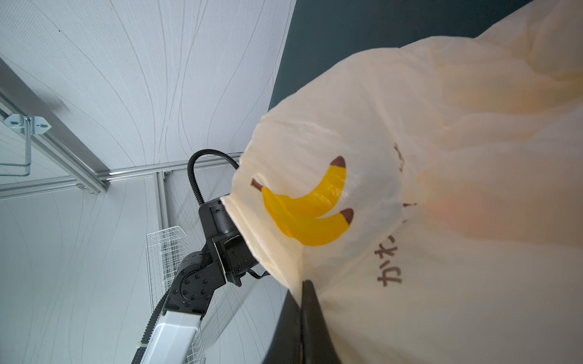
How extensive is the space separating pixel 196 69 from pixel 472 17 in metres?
0.548

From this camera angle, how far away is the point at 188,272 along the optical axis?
0.979 feet

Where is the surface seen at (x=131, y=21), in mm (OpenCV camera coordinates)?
(-317, -280, 391)

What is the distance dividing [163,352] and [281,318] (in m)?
0.339

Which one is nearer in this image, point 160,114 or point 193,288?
point 193,288

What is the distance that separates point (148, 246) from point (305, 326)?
0.829 meters

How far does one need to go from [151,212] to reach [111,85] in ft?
1.408

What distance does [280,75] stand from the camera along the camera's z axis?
580 millimetres

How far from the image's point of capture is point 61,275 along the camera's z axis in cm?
60.6

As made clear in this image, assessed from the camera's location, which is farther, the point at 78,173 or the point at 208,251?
the point at 78,173

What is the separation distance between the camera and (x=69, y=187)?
2.297ft

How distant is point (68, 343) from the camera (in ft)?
1.817

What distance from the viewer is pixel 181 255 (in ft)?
2.329

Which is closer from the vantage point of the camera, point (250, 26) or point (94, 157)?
point (250, 26)

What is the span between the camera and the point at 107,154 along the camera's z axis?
0.675 metres

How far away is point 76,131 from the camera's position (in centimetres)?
55.8

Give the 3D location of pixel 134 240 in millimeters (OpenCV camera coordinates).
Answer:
(-552, 203, 695)
